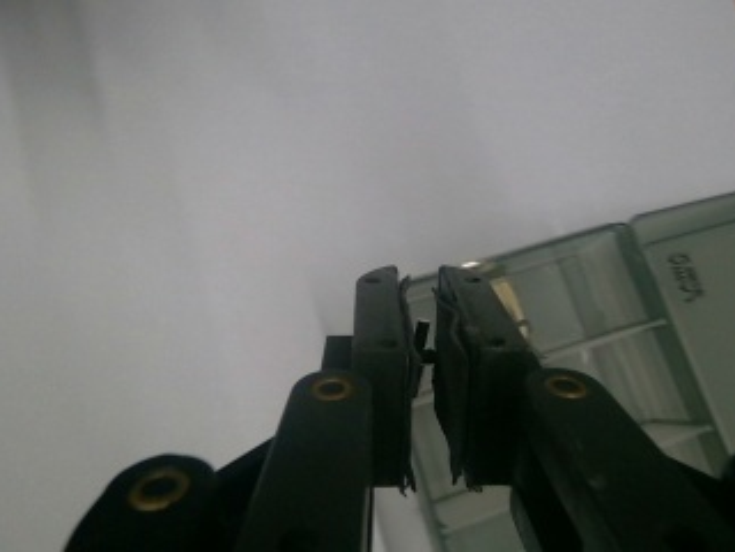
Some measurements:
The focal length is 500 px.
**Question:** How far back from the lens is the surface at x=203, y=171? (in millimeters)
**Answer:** 256 millimetres

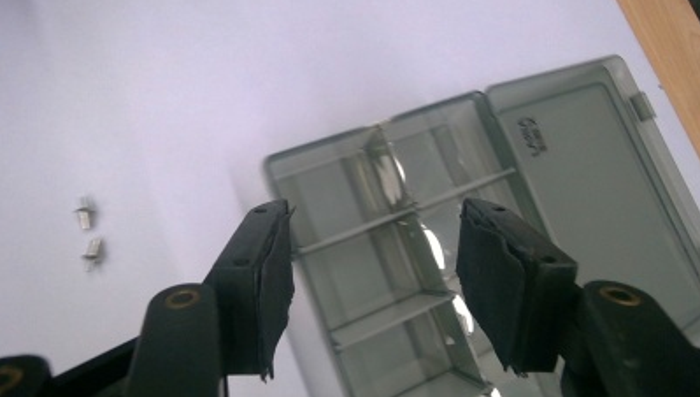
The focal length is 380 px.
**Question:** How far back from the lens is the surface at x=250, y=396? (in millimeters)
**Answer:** 201 millimetres

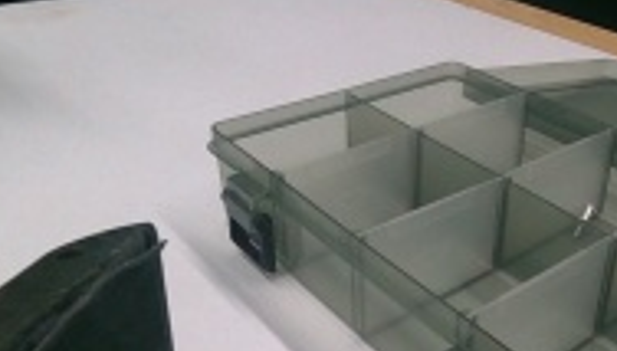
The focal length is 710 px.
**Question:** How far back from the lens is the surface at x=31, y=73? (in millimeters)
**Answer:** 454 millimetres

